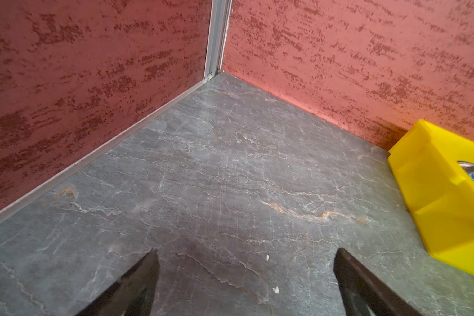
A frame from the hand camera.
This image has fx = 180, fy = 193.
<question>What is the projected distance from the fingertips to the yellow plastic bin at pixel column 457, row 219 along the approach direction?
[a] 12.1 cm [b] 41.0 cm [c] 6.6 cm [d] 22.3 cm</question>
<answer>a</answer>
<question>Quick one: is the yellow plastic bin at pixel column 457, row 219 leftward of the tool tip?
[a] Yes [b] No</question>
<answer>b</answer>
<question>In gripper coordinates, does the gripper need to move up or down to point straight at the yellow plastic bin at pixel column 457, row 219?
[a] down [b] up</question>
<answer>a</answer>
